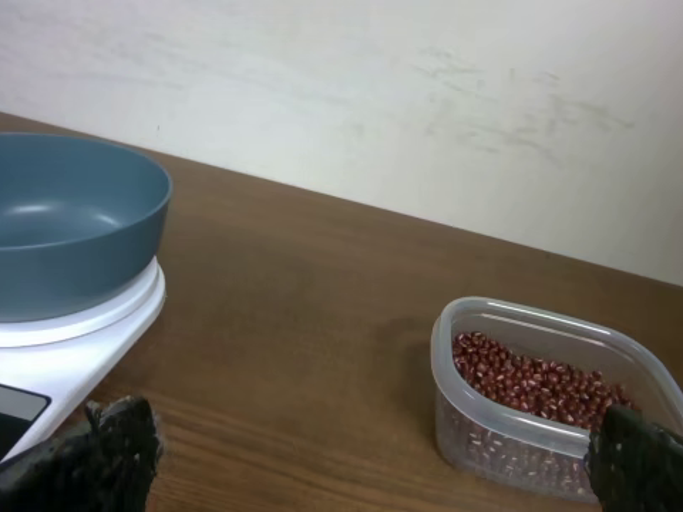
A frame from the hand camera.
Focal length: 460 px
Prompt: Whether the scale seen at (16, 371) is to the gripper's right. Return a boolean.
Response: False

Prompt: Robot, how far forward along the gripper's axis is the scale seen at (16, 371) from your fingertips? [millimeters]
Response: ~135 mm.

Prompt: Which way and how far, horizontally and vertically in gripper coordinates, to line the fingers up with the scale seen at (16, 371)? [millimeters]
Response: Left: 207 mm, then down: 97 mm.

